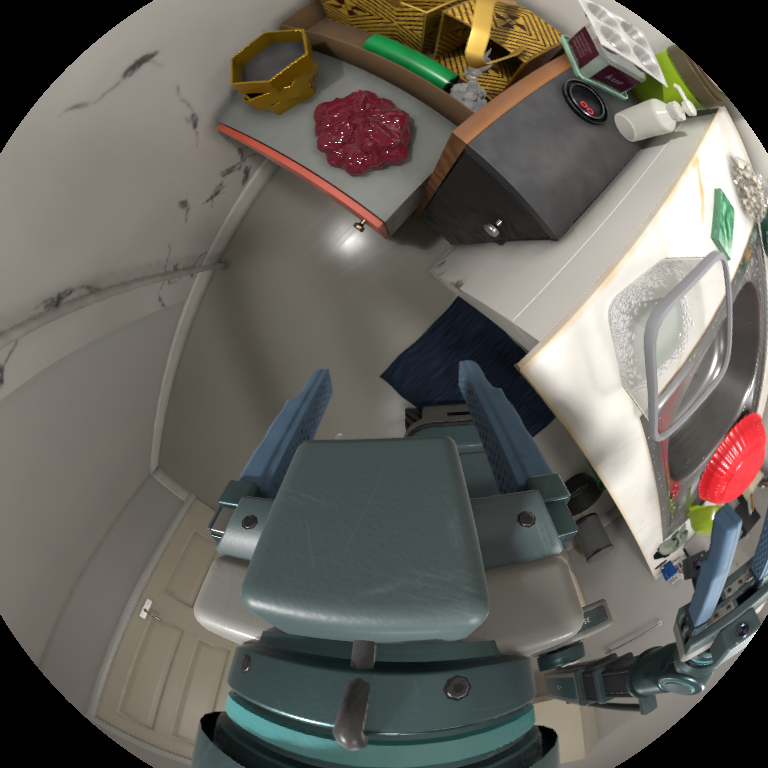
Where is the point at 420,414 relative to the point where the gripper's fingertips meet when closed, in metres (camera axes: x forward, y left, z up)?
(0.892, -0.138, -0.126)

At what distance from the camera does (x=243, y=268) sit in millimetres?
891

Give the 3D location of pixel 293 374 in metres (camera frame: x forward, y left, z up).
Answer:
(1.095, 0.382, 0.040)

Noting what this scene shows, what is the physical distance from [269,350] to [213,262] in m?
0.44

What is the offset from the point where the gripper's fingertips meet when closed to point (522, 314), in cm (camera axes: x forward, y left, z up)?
(5.8, -12.5, 6.1)

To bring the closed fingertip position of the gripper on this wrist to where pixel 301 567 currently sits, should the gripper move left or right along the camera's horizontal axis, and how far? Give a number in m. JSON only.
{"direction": "left", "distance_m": 0.017}

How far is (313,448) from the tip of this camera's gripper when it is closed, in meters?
0.12

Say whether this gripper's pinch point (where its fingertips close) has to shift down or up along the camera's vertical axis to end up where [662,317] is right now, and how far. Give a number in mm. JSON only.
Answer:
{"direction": "up", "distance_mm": 34}

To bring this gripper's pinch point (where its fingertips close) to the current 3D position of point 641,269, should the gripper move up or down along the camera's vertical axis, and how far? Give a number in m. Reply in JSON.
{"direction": "up", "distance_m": 0.090}

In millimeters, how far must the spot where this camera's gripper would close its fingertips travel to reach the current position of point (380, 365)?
894

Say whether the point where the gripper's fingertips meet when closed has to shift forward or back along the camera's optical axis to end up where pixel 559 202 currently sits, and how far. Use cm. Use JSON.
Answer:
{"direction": "forward", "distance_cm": 4.4}

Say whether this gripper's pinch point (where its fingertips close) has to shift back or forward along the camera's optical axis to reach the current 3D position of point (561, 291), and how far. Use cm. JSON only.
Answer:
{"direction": "forward", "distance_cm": 2.3}

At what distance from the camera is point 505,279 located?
30.6 centimetres

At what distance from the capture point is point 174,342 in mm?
946

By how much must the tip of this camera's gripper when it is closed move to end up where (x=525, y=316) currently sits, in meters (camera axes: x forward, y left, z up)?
(0.052, -0.124, 0.058)

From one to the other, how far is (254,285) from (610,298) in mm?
1078

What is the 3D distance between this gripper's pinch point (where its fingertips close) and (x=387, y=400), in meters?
0.97

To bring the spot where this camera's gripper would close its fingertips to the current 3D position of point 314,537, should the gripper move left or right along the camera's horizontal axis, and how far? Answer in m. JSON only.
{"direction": "left", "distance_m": 0.016}

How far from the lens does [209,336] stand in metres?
1.03

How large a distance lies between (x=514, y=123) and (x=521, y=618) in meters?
0.38
